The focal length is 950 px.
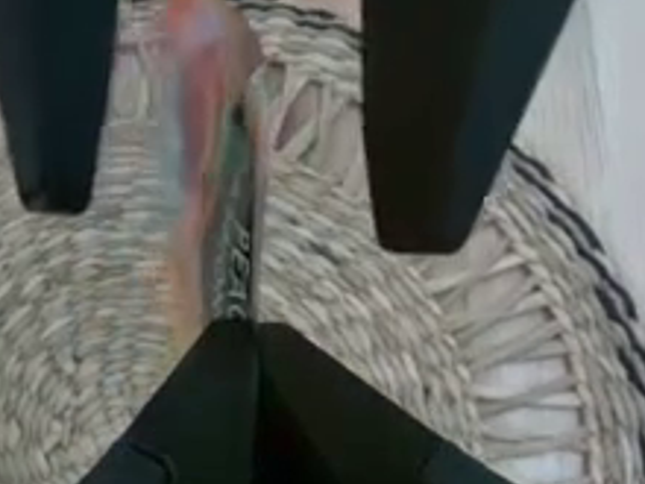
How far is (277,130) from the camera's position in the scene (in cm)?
36.6

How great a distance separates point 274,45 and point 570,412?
0.563ft

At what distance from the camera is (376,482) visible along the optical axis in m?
0.071

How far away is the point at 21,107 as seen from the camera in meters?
0.081

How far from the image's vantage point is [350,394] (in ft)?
0.285

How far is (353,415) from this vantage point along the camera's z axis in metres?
0.083

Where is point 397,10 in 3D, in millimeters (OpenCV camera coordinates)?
(8, -28, 116)

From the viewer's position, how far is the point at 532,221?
361 millimetres

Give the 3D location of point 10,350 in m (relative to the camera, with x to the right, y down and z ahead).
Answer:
(-0.112, 0.039, 0.329)

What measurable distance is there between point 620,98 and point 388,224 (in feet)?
0.972

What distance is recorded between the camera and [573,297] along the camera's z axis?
353 mm

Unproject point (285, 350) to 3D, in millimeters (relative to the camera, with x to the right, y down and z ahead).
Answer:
(-4, 11, 98)

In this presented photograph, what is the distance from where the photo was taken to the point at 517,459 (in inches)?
13.18

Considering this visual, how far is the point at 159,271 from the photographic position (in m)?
0.343
